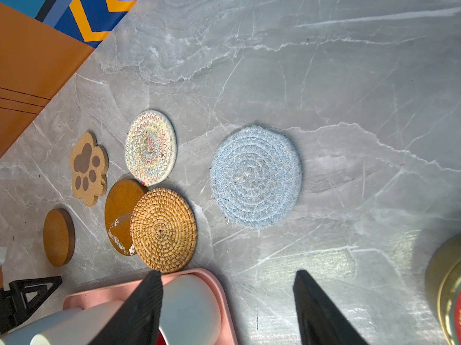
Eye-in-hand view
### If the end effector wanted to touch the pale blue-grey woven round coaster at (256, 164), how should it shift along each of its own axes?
It's 3.0 centimeters to the right, 2.0 centimeters down and 14.3 centimeters forward.

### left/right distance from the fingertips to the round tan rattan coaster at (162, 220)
9.1 centimeters to the left, roughly.

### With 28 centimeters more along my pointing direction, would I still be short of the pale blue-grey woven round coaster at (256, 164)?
No

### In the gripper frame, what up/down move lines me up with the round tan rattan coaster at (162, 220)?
The up/down move of the end effector in its own frame that lines it up with the round tan rattan coaster at (162, 220) is 11.0 centimeters down.

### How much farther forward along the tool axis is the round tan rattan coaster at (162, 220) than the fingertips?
Estimated 16.2 centimeters.

